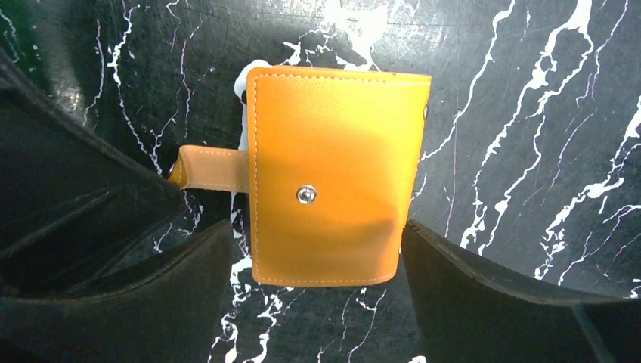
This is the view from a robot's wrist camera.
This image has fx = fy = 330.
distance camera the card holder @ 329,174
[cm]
The card holder @ 329,174 sits about 14.2 centimetres away.

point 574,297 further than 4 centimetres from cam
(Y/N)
Y.

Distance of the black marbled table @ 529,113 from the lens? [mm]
Roughly 164 millimetres.

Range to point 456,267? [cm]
Somewhere near 8.9 centimetres.

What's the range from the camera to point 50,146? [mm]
About 93 millimetres.

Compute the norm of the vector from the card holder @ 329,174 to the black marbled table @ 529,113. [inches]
It's about 4.3 inches.

